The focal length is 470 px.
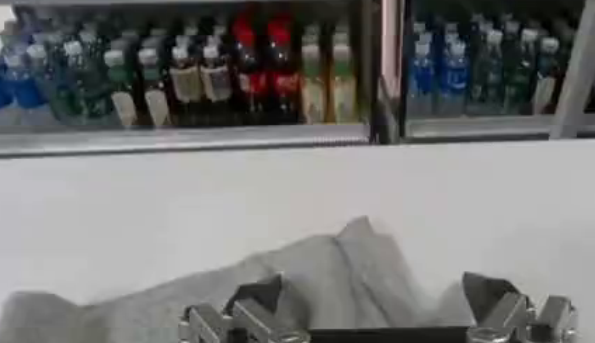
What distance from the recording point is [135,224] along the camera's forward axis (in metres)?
0.266

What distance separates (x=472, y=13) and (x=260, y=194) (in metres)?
1.031

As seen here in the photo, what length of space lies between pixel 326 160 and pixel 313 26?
36.16 inches

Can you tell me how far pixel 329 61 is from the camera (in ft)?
3.565

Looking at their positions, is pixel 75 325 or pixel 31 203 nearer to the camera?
pixel 75 325

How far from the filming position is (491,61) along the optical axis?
3.311ft

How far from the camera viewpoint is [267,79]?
108.2 cm

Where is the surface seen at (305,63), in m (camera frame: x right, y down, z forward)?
(0.021, -0.238, 1.052)

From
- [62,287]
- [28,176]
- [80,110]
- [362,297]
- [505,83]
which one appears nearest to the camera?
[362,297]

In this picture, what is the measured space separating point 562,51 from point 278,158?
0.953 meters

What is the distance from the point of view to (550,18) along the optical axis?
107.7cm

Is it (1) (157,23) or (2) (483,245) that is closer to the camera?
(2) (483,245)

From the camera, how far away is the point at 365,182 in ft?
0.921

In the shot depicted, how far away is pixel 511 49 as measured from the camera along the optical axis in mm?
1004

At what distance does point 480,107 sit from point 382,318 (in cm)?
99.7

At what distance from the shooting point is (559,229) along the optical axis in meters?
0.234

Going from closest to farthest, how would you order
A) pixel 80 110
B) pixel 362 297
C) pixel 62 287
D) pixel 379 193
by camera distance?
pixel 362 297 → pixel 62 287 → pixel 379 193 → pixel 80 110

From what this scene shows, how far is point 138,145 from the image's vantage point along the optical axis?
1.136 m

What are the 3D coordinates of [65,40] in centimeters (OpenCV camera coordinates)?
(-51.3, -29.2, 112.9)

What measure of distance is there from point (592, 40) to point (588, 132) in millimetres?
322

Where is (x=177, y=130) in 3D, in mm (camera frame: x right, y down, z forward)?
(-275, -95, 1139)

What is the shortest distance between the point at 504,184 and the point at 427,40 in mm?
878

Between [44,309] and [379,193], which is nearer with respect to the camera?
[44,309]
